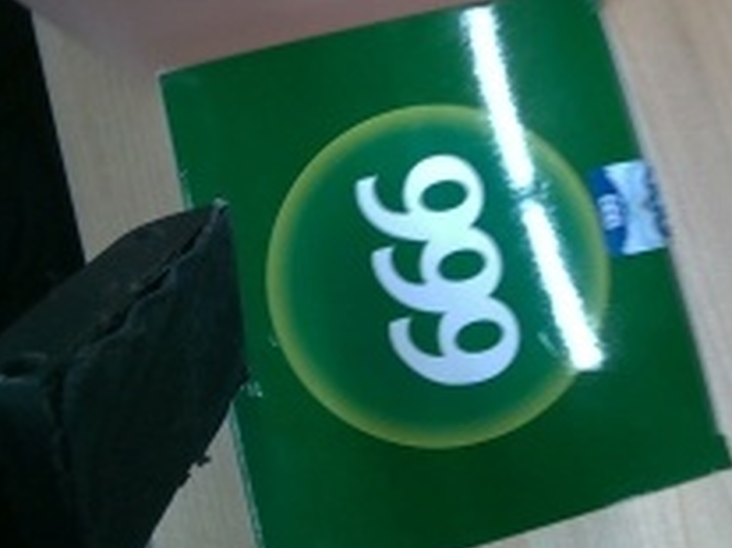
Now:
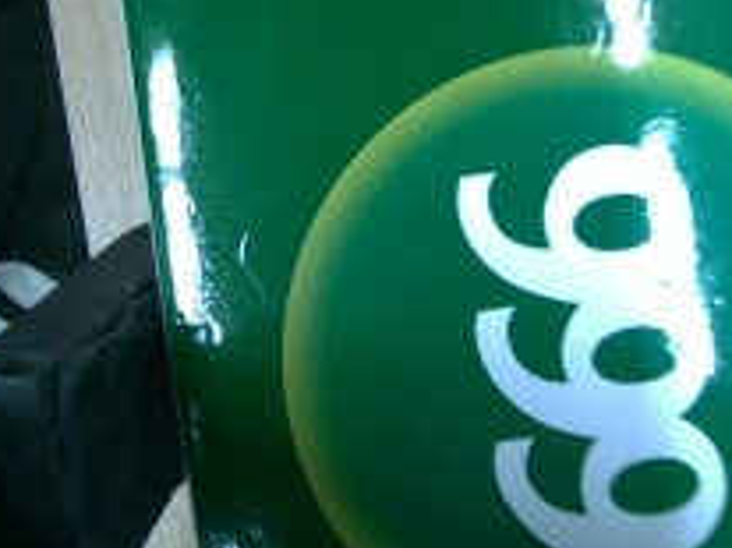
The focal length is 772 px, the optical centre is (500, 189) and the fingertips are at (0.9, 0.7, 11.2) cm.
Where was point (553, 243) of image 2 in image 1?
[410, 210]
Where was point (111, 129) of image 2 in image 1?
[108, 211]
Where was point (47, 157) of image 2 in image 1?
[23, 260]
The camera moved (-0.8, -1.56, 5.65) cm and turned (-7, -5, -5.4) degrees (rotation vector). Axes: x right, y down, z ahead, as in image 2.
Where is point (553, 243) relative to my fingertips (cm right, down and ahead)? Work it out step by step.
Match in image 1: (410, 210)
Lens distortion: small
Without the rotation = (410, 210) rotated by (7, 5, 5.4) degrees = (480, 110)
Parallax in y = 110 - 243 = -133 px
Pixels from centre = 110 - 189 = -79 px
Depth = (focal length · move down - pixels from centre · move ahead) / parallax = (772 · (-1.56) - (-79) · 5.65) / (-133) = (-1204.32 - (-446.35)) / (-133) = -757.97 / (-133) = 5.7 cm
Right of the camera = (x - centre x) · depth / focal length = (553 - 500) · 5.7 / 772 = 0.4 cm
Down from the camera = (y - centre y) · depth / focal length = (243 - 189) · 5.7 / 772 = 0.4 cm
From the fingertips = (right, down, depth) - fingertips = (0.4, 0.4, 5.7) - (0.9, 0.7, 11.2) = (-0.5, -0.3, -5.5) cm
If I closed now, would that point be between the fingertips? no
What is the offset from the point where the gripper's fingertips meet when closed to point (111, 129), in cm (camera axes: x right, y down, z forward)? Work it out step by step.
Match in image 1: (108, 211)
Lens distortion: small
Without the rotation = (108, 211) rotated by (7, 5, 5.4) degrees = (191, 85)
Parallax in x = 191 - 111 = 80 px
Pixels from centre = 191 - 500 = -309 px
Depth = (focal length · move right - pixels from centre · move ahead) / parallax = (772 · (-0.8) - (-309) · 5.65) / 80 = (-617.6 - (-1745.85)) / 80 = 1128.25 / 80 = 14.1 cm
Right of the camera = (x - centre x) · depth / focal length = (111 - 500) · 14.1 / 772 = -7.1 cm
Down from the camera = (y - centre y) · depth / focal length = (129 - 189) · 14.1 / 772 = -1.1 cm
From the fingertips = (right, down, depth) - fingertips = (-7.1, -1.1, 14.1) - (0.9, 0.7, 11.2) = (-8.0, -1.8, 2.9) cm
If I closed now, would that point be between the fingertips? no
